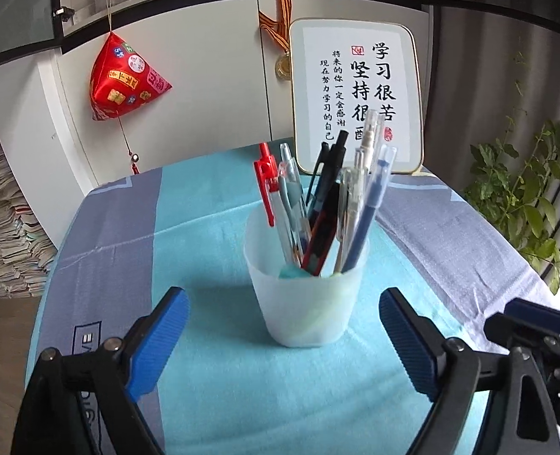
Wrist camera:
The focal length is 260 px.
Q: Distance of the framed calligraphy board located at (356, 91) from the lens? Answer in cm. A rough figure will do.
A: 32
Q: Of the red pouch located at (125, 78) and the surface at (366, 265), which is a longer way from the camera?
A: red pouch located at (125, 78)
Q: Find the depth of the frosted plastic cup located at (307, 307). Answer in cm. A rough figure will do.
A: 14
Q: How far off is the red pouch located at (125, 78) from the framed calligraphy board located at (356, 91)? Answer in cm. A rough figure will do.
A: 42
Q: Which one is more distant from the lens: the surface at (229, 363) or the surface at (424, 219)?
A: surface at (424, 219)
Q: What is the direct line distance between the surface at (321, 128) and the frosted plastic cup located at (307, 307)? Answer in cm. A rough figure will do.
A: 27
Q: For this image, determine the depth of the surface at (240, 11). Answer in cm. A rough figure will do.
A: 43
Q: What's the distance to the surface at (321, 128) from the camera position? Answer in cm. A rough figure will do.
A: 34
